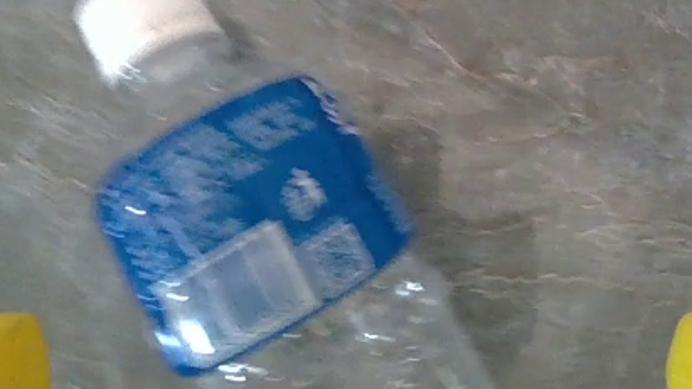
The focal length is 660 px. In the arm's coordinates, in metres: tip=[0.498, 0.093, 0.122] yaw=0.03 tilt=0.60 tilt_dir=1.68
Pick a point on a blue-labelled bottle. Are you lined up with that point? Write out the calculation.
Blue-labelled bottle: at (253, 221)
Going straight down, the gripper lands at: (369, 300)
Error right in the picture ≈ -0.023 m
Error up in the picture ≈ 0.017 m
Picture right, in the arm's axes = (cos(yaw), sin(yaw)) = (cos(0.03), sin(0.03)) = (1.000, 0.030)
Picture up, in the arm's axes = (-sin(yaw), cos(yaw)) = (-0.030, 1.000)
Move = error right · picture right + error up · picture up = -0.023 · (1.000, 0.030) + 0.017 · (-0.030, 1.000) = (-0.024, 0.016) m
New position = tip + move = (0.498, 0.093) + (-0.024, 0.016) = (0.474, 0.109) m
Distance to move = √((-0.024)² + 0.016²) = 0.029 m
Lined up (within 0.02 m)? 0.029 ≥ 0.02, so no
